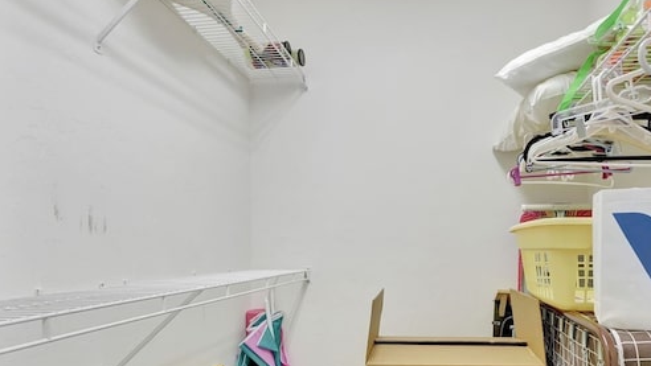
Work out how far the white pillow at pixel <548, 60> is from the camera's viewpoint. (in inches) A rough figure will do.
58
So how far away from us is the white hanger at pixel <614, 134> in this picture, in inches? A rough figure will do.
49
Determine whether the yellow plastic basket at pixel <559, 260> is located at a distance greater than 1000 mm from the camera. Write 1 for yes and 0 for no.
1
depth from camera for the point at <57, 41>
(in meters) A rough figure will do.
1.31
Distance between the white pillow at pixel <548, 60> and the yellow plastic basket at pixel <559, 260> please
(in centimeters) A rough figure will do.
59
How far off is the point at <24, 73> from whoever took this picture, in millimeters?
1225
